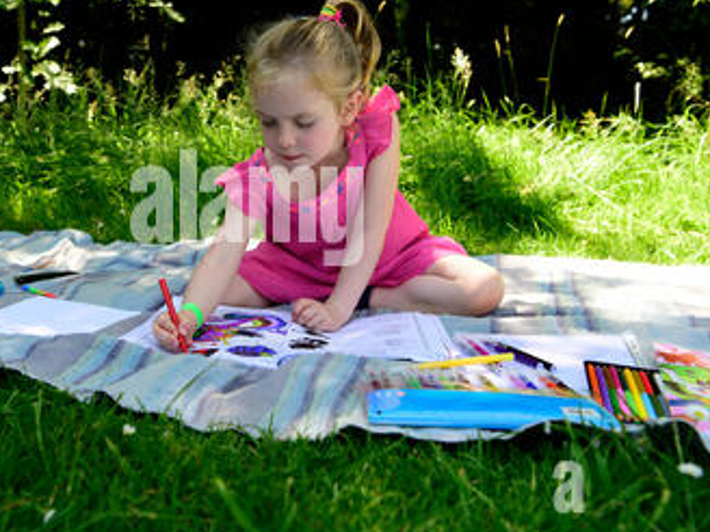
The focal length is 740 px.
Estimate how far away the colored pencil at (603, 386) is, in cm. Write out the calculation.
Edges: (595, 363), (609, 412)
Actual size parallel to the image plane ≈ 10.4 cm
Apparent size = sqrt((609 - 595)^2 + (412 - 363)^2) = 51 px
Depth = focal length * actual size / apparent size = 740 * 10.4 / 51 = 150.9 cm
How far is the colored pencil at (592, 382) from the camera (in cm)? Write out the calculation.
Edges: (589, 361), (598, 403)
Actual size parallel to the image plane ≈ 9.0 cm
Apparent size = sqrt((598 - 589)^2 + (403 - 361)^2) = 43 px
Depth = focal length * actual size / apparent size = 740 * 9.0 / 43 = 154.9 cm
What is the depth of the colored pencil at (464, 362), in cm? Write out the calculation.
Edges: (416, 368), (513, 357)
Actual size parallel to the image plane ≈ 21.8 cm
Apparent size = sqrt((513 - 416)^2 + (368 - 357)^2) = 98 px
Depth = focal length * actual size / apparent size = 740 * 21.8 / 98 = 164.6 cm
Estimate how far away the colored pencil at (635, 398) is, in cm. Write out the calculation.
Edges: (626, 368), (645, 421)
Actual size parallel to the image plane ≈ 11.5 cm
Apparent size = sqrt((645 - 626)^2 + (421 - 368)^2) = 56 px
Depth = focal length * actual size / apparent size = 740 * 11.5 / 56 = 152.0 cm
